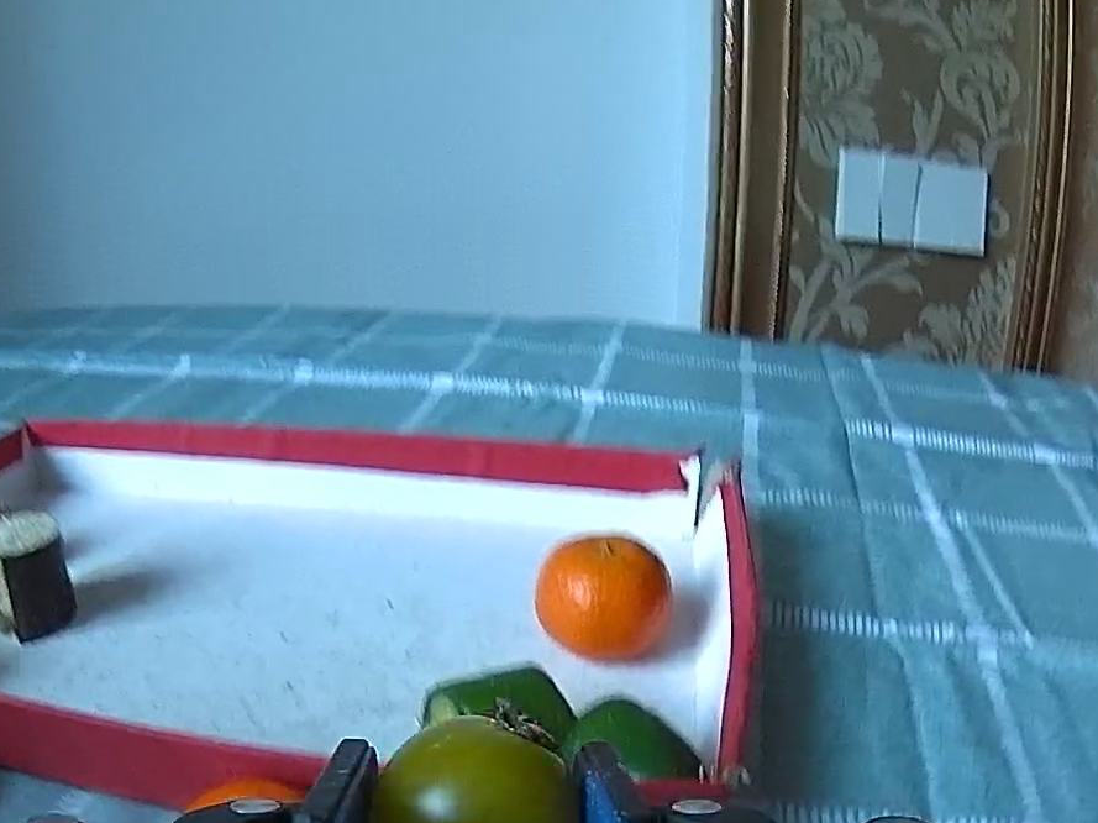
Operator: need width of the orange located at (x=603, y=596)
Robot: 4.3 cm
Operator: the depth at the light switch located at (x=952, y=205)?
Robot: 80.3 cm
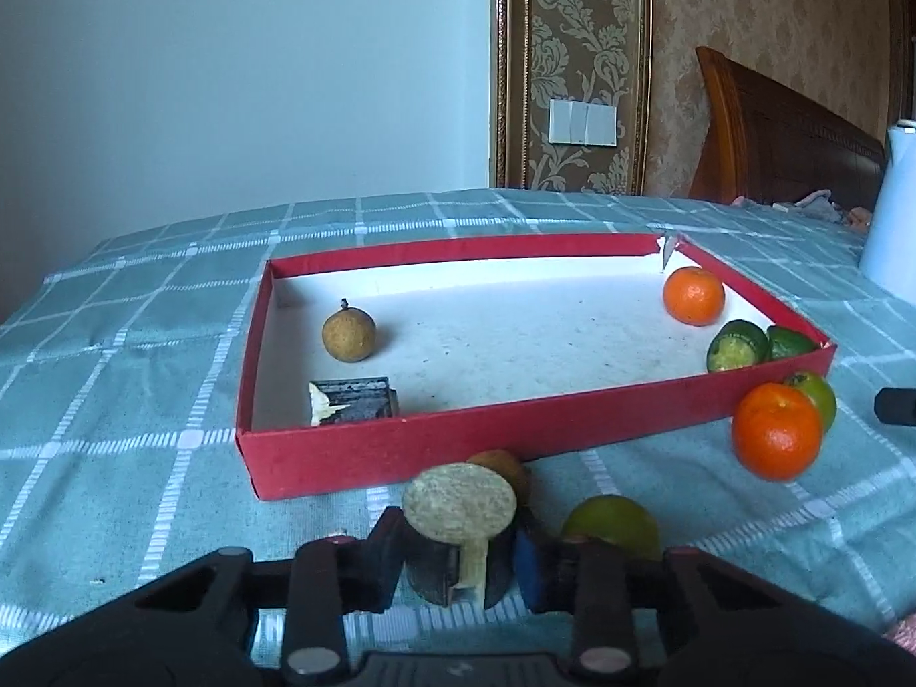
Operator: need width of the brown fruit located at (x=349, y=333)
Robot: 2.9 cm
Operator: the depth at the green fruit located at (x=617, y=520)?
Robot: 14.0 cm
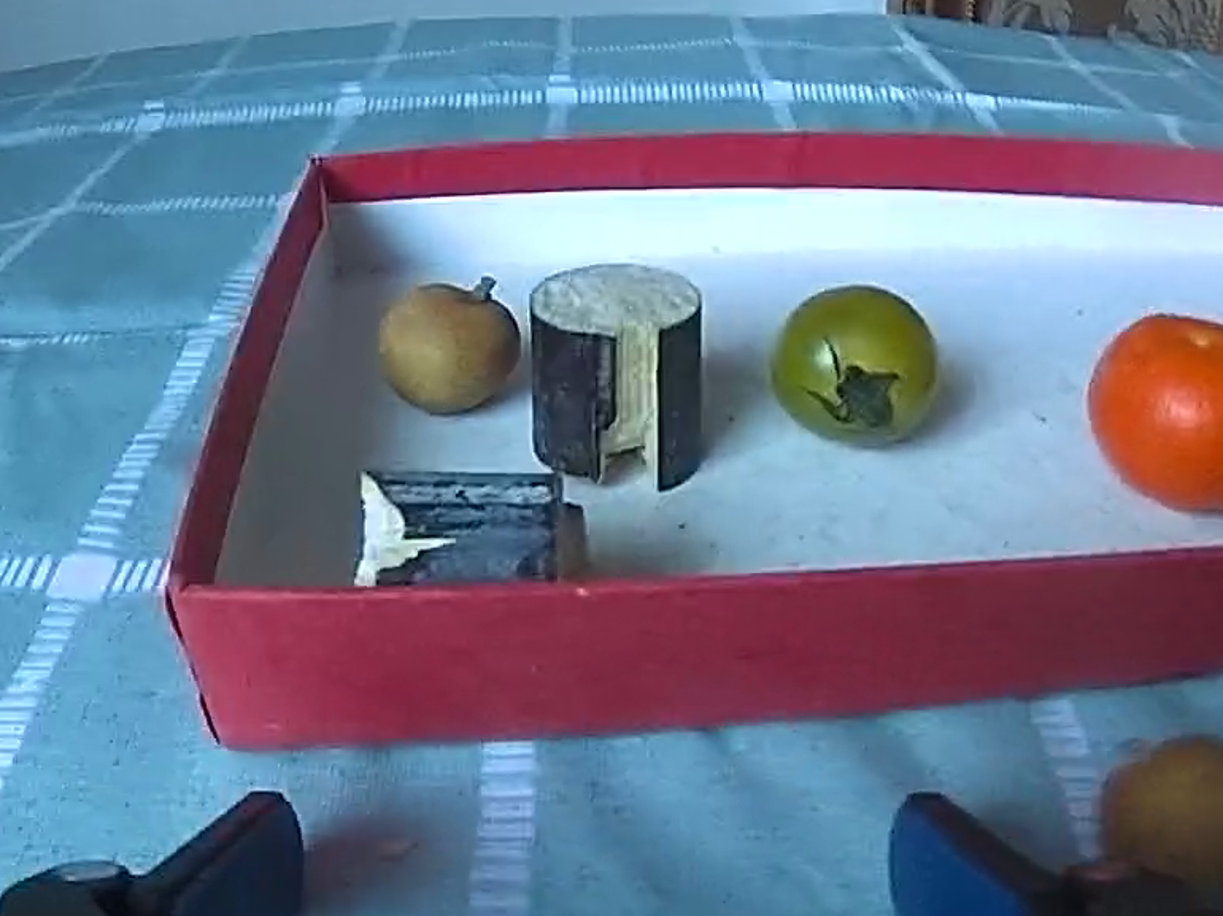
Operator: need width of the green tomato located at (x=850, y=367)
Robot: 3.4 cm
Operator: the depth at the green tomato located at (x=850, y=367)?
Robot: 22.7 cm
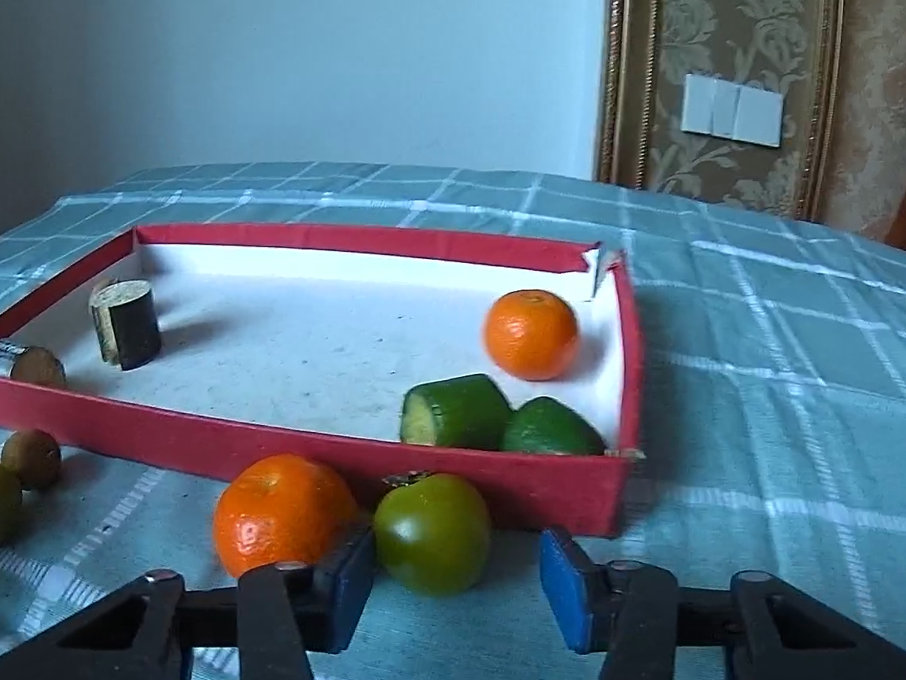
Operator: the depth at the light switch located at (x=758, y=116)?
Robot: 74.7 cm
